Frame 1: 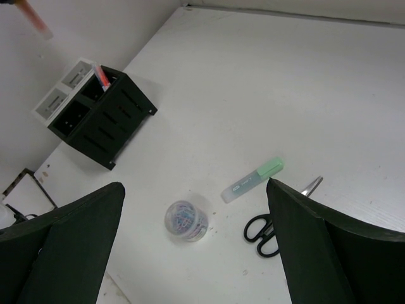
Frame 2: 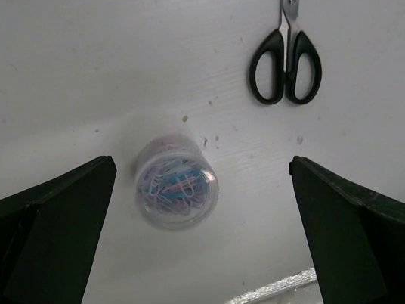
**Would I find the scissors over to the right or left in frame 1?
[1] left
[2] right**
[2]

